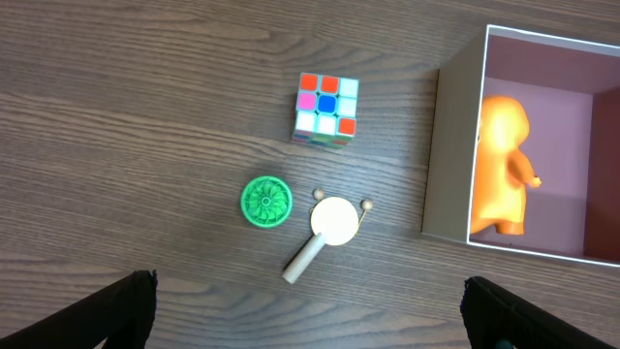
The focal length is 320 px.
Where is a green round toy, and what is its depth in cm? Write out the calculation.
Location: (267, 195)
Edge pixels: (240, 202), (293, 202)
Apparent size = 293 - 240 = 53 px
True size ≈ 5.2 cm
Distance = focal length * true size / apparent size = 320 * 5.2 / 53 = 31.4 cm
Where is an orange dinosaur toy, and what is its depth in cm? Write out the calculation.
Location: (505, 171)
Edge pixels: (503, 233), (514, 99)
Apparent size = sqrt((514 - 503)^2 + (233 - 99)^2) = 134 px
True size ≈ 12.9 cm
Distance = focal length * true size / apparent size = 320 * 12.9 / 134 = 30.8 cm
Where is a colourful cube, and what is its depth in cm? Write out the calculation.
Location: (325, 124)
Edge pixels: (295, 107), (356, 115)
Apparent size = sqrt((356 - 295)^2 + (115 - 107)^2) = 62 px
True size ≈ 5.7 cm
Distance = focal length * true size / apparent size = 320 * 5.7 / 62 = 29.4 cm
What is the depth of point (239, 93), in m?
0.347
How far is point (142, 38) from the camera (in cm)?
34.6
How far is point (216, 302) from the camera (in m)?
0.326
